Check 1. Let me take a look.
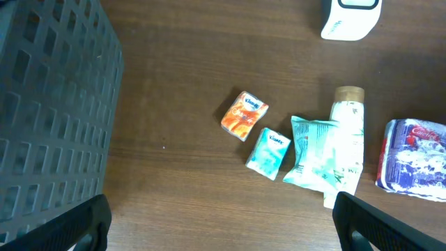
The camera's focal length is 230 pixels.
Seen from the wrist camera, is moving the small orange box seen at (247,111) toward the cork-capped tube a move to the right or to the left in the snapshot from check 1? Right
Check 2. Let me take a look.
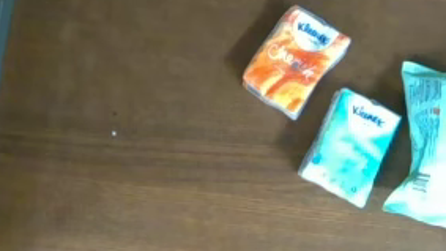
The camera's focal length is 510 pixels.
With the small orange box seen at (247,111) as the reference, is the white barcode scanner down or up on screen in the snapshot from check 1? Up
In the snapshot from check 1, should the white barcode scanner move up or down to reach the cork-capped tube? Down
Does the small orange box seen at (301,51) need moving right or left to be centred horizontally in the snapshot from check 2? Left
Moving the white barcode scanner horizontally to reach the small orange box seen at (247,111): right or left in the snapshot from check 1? Left
